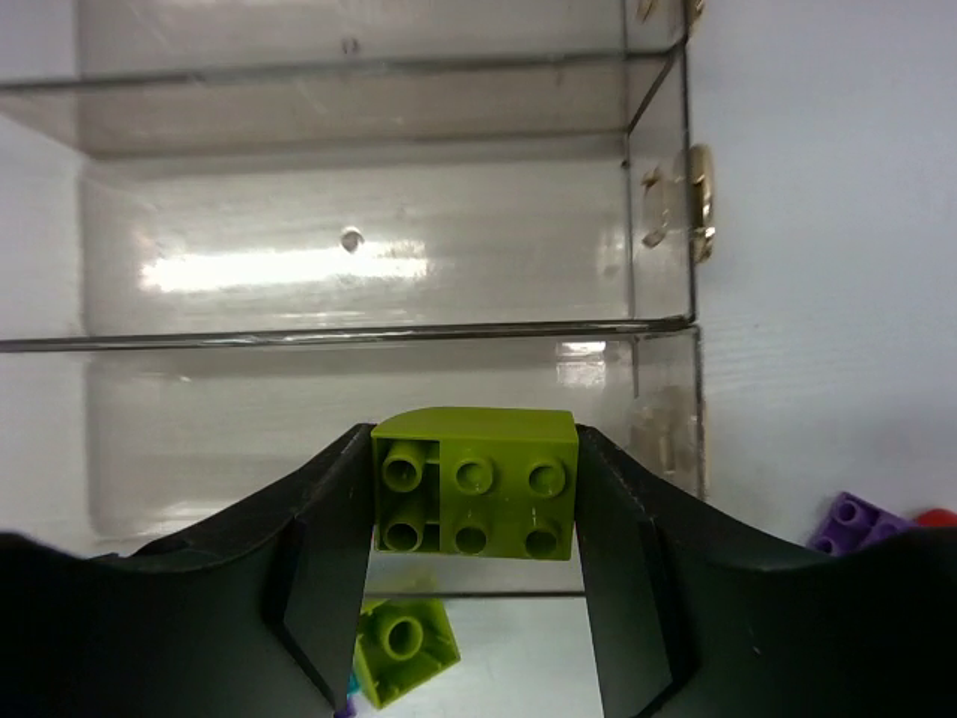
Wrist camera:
Query: If this image were rotated 180 degrees, which side of the gripper would the purple brick near (x=856, y=524) be on, right or left?
Result: Left
Query: To grab the purple brick near (x=856, y=524), should the operator jog the gripper to the left or right, as seen in the camera image?
Result: Right
Query: First claim: the purple brick near (x=856, y=524) is not nearer the camera than the square lime green four-bump brick near (x=473, y=482). Second claim: the square lime green four-bump brick near (x=473, y=482) is not nearer the camera than the purple brick near (x=856, y=524). Which is mistaken, the first claim or the second claim?
Result: The second claim
